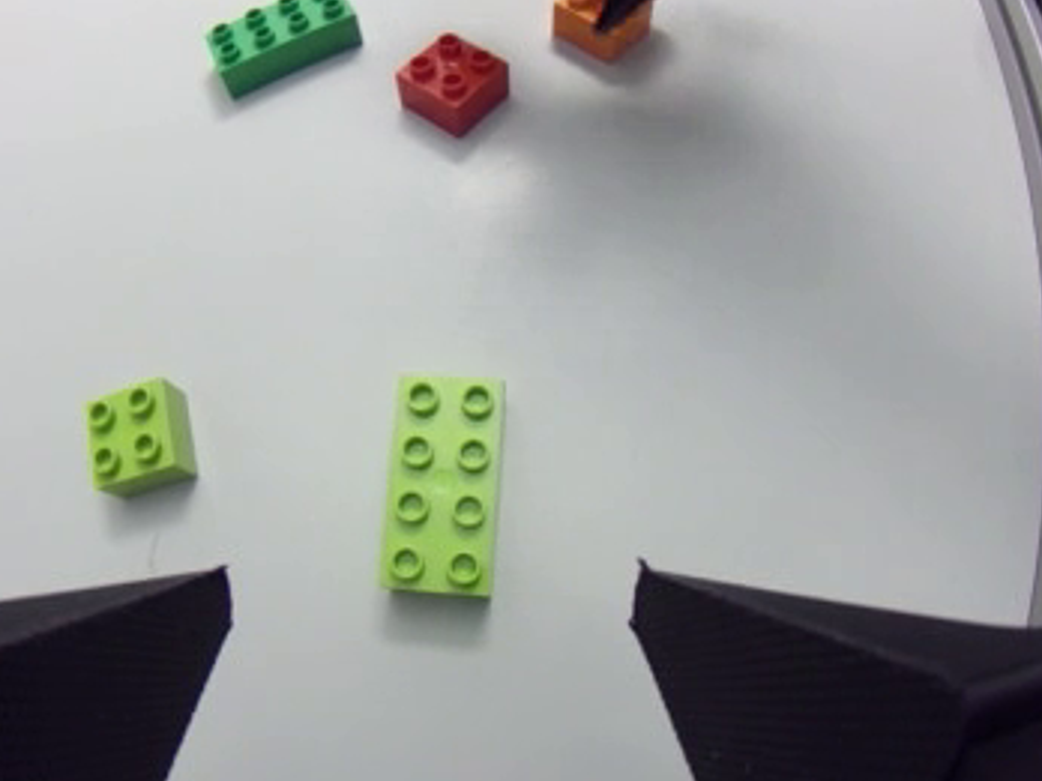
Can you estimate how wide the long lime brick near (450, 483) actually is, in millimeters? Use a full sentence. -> To grasp the long lime brick near (450, 483), the gripper must open about 31 mm.
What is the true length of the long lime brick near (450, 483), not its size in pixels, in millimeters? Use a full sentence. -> Taking its longest dimension, the long lime brick near (450, 483) measures about 62 mm.
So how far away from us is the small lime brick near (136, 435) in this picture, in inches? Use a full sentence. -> Looking through the camera, the small lime brick near (136, 435) is about 8.0 in away.
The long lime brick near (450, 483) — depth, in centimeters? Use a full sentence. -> The distance from the camera to the long lime brick near (450, 483) is 19.1 cm.
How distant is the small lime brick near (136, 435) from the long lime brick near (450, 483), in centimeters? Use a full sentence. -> From the long lime brick near (450, 483) to the small lime brick near (136, 435) it is 10.1 cm.
